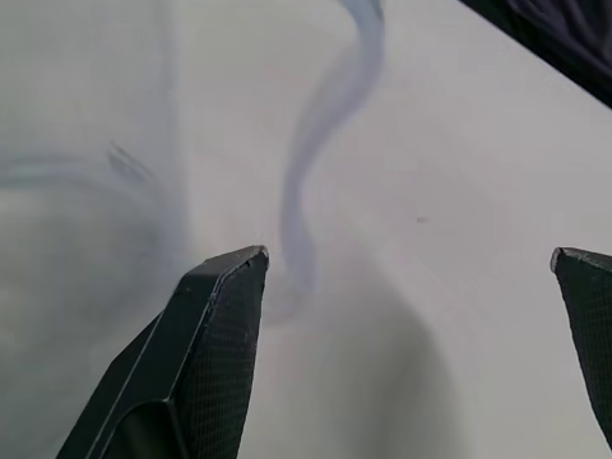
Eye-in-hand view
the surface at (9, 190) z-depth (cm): 16
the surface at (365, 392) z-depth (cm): 13
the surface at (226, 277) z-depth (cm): 8
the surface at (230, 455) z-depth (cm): 7
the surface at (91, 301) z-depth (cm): 14
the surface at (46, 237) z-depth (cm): 15
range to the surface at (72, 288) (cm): 14
